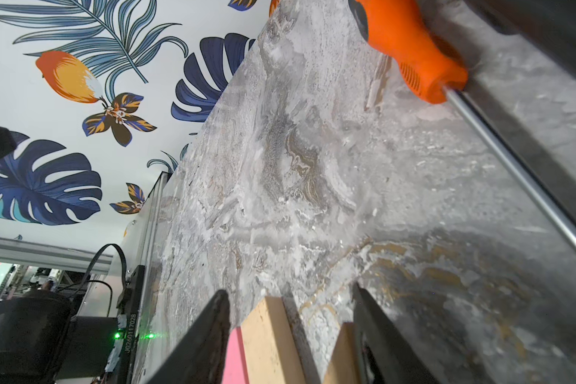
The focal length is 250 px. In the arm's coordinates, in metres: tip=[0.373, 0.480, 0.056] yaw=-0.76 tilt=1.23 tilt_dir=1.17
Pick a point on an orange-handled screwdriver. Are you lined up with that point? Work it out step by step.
Orange-handled screwdriver: pixel (384, 7)
Where the gripper would land if it went straight down: (357, 314)
Offset right in the image ≈ 0.063 m
Offset up in the image ≈ 0.129 m
Image right, in the arm's axes = (cos(yaw), sin(yaw)) = (cos(-0.76), sin(-0.76)) = (0.725, -0.689)
Image up, in the arm's axes = (-sin(yaw), cos(yaw)) = (0.689, 0.725)
Move = offset right × image right + offset up × image up = 0.063 × (0.725, -0.689) + 0.129 × (0.689, 0.725) = (0.135, 0.050) m
Goal = tip + move = (0.373, 0.480) + (0.135, 0.050) = (0.508, 0.530) m
Distance to move = √(0.135² + 0.050²) = 0.144 m
Lined up (within 0.02 m)? 0.144 ≥ 0.02, so no
